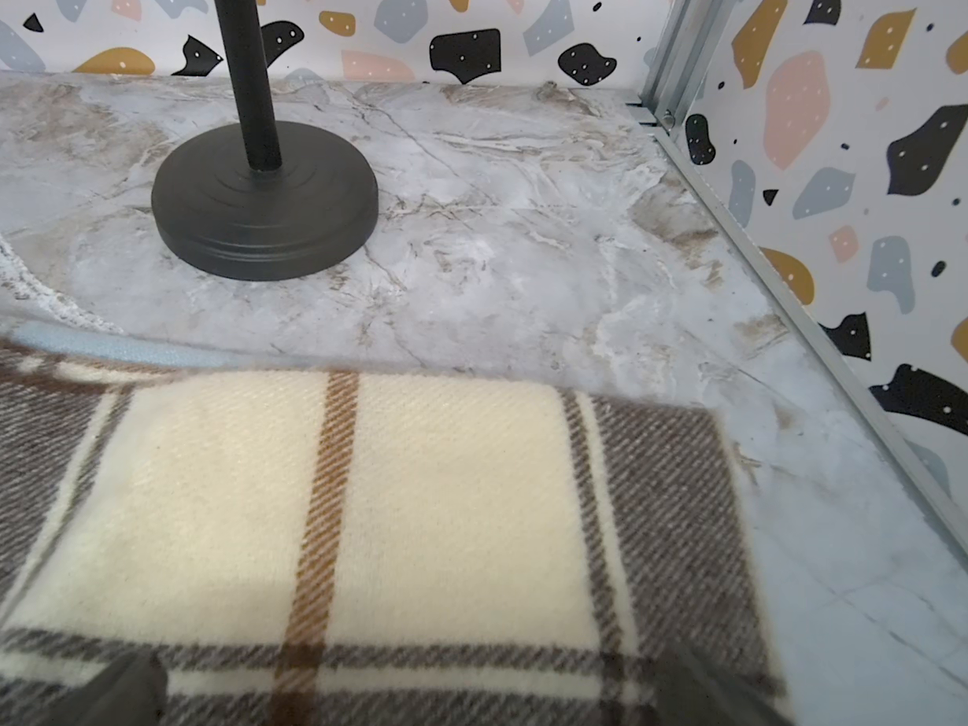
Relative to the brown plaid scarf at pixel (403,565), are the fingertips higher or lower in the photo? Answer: Lower
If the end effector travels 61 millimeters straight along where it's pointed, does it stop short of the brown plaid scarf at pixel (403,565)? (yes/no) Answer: No
